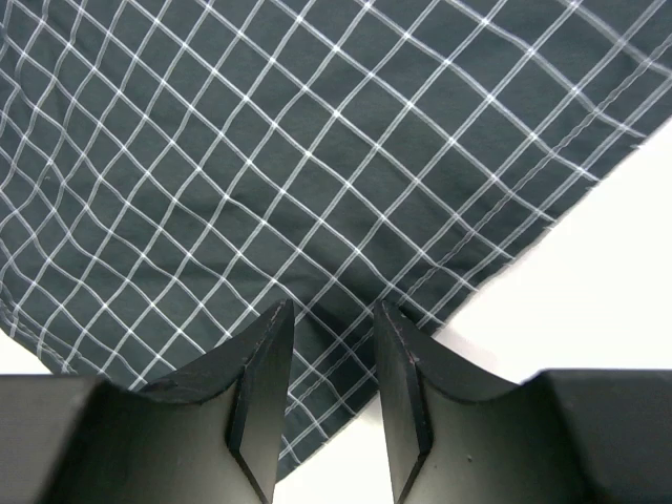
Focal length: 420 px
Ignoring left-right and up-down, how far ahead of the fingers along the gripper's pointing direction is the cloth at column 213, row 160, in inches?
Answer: 1.9 in
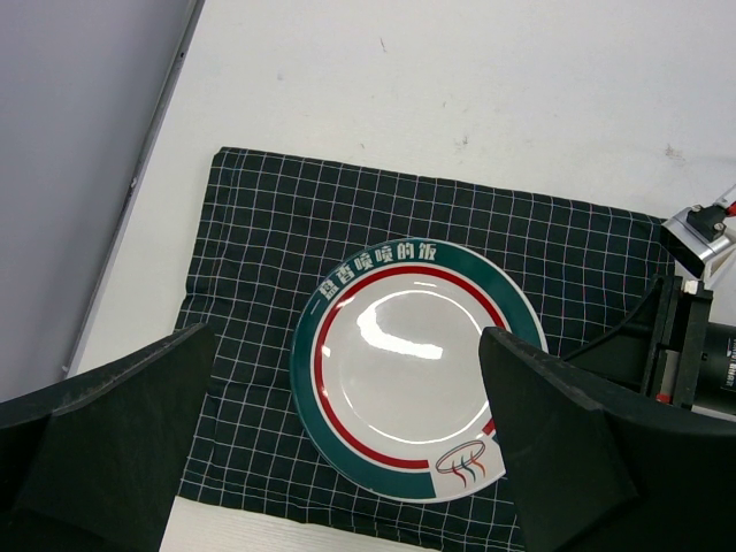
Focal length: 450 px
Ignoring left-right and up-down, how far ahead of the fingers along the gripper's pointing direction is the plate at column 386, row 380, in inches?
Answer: 3.3 in
